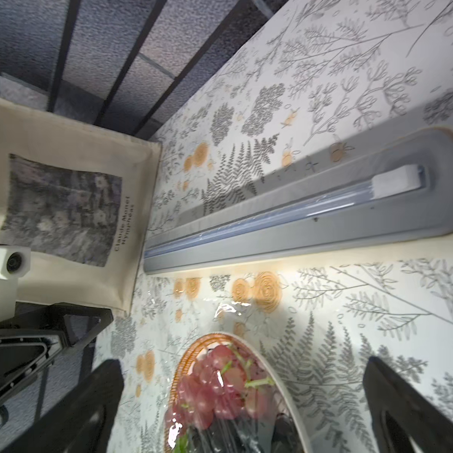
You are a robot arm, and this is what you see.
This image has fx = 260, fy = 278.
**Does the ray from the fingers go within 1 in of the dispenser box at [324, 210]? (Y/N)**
N.

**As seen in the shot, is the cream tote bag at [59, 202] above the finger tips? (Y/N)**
Y.

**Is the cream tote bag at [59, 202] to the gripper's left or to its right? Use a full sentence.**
To line up with the cream tote bag at [59, 202], the gripper must shift left.

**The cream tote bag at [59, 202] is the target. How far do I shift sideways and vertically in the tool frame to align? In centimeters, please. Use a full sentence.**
To center the cream tote bag at [59, 202] on the tool axis, the gripper moves 29 cm left and 6 cm down.

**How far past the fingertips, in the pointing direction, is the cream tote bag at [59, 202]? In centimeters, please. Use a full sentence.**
Measured along the approach axis, the fingertips are short of the cream tote bag at [59, 202] by 32 cm.

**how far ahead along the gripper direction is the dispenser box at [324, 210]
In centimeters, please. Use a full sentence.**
The approach-axis offset between the TCP and the dispenser box at [324, 210] is 9 cm.

